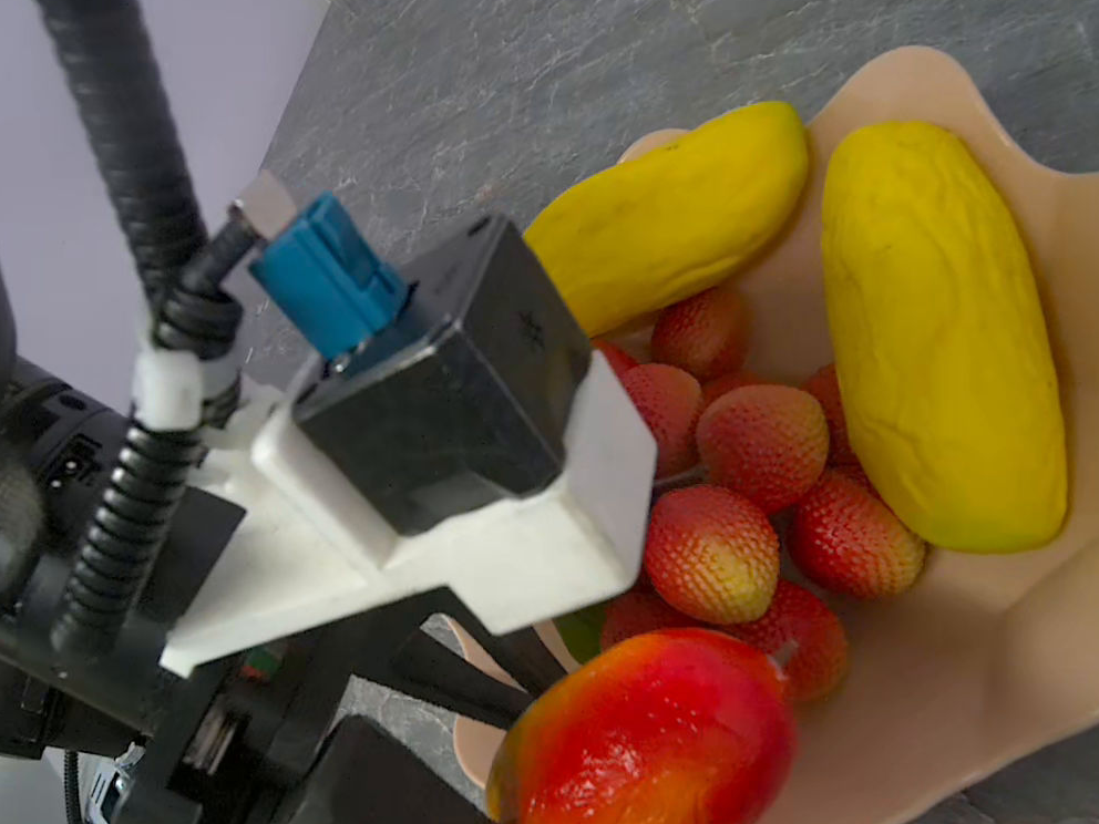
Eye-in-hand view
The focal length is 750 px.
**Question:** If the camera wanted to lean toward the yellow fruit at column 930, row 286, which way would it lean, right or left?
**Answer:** Right.

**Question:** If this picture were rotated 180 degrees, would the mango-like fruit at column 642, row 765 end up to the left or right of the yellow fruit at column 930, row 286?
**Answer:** Right.

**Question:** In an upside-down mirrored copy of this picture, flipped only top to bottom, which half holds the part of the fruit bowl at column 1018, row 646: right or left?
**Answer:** Right.

